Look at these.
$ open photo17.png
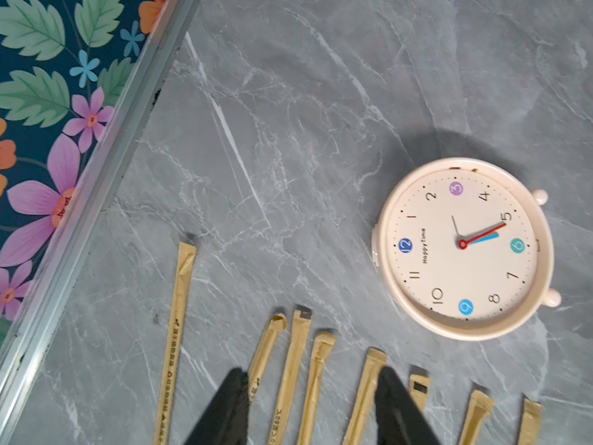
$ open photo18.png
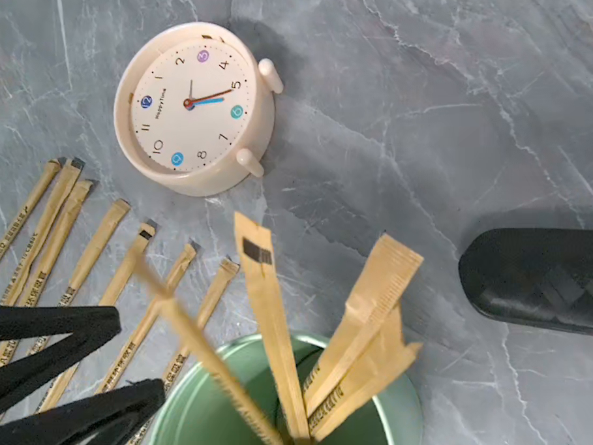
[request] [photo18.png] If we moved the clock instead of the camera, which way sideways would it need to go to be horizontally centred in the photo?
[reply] right
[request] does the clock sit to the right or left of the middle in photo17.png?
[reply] right
